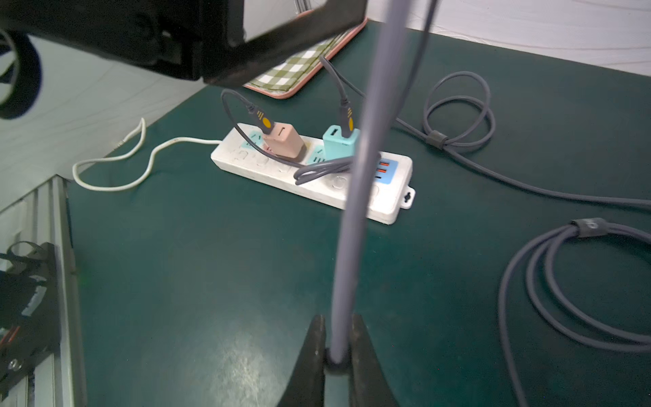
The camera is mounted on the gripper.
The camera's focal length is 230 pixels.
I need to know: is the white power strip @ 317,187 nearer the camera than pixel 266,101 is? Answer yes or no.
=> yes
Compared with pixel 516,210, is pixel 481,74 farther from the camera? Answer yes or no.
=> yes
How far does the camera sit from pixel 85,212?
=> 41.1 cm
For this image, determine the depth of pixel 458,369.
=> 18.9 cm
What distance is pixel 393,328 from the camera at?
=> 21.5 cm
